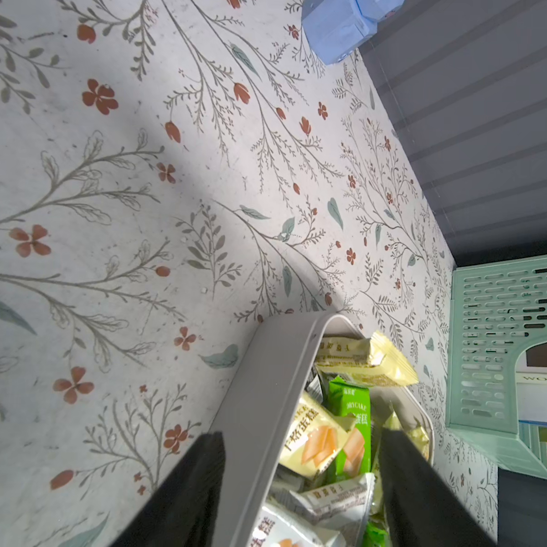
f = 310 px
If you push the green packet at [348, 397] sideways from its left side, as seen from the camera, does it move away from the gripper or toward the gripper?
away from the gripper
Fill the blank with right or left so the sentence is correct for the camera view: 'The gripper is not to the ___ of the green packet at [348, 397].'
right
